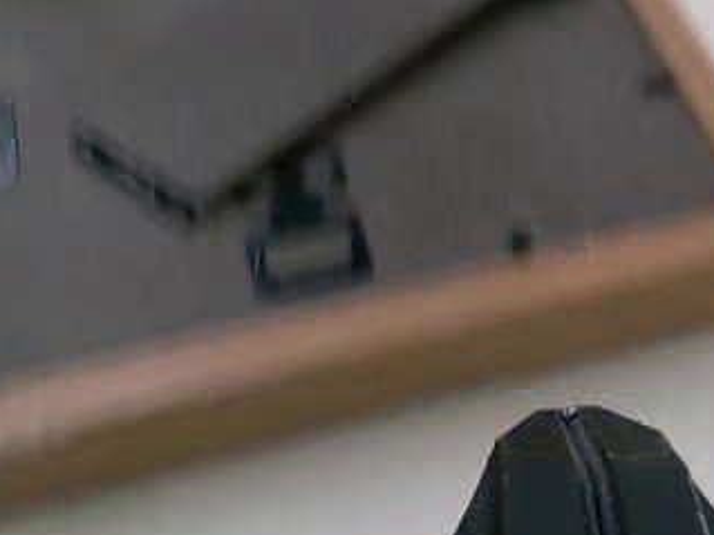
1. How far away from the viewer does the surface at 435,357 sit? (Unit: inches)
6.1 inches
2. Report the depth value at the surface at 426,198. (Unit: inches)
6.5 inches
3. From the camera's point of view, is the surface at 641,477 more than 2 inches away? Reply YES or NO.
YES
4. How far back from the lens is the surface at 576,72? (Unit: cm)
18.6 centimeters
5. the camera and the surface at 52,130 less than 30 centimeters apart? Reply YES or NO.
YES
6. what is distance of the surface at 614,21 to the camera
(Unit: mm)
195 millimeters
